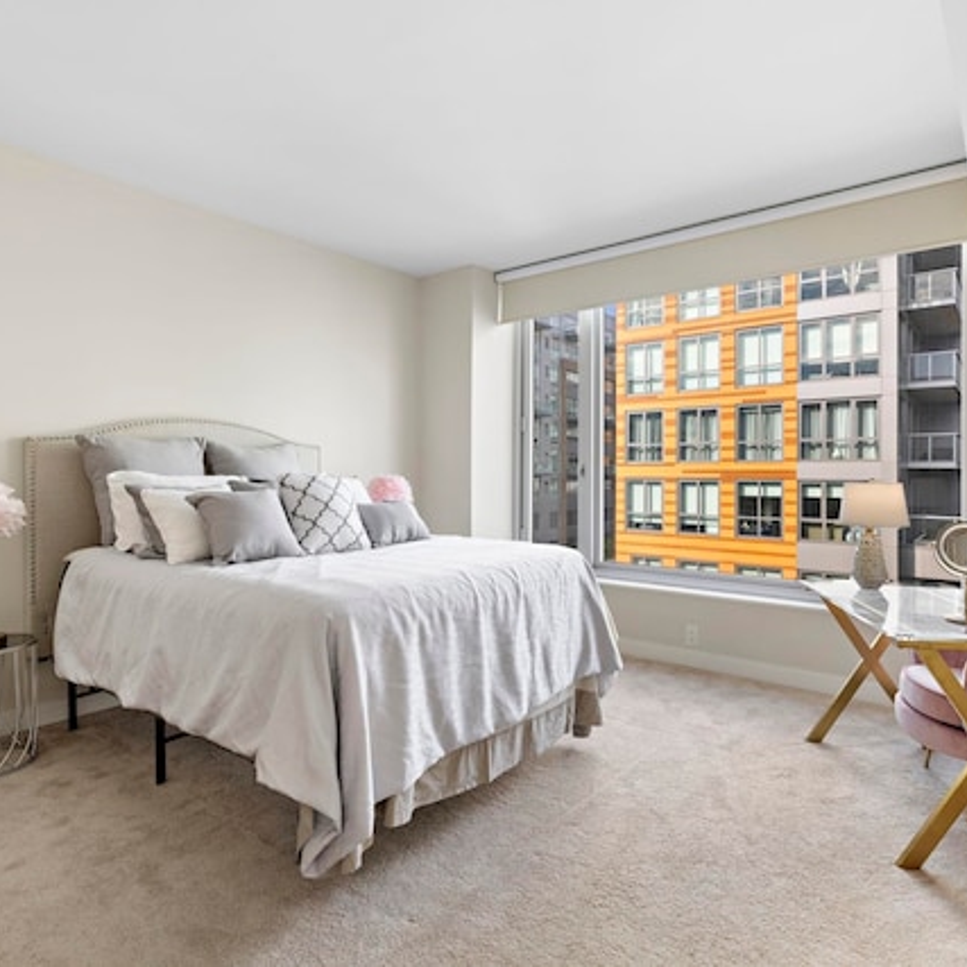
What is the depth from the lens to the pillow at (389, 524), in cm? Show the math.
Edges: (363, 526), (428, 526)
Physical size parallel to the image plane ≈ 30.5 cm
Apparent size = 428 - 363 = 65 px
Focal length ≈ 680 px
Depth = focal length · physical size / apparent size = 680 · 30.5 / 65 = 319.1 cm
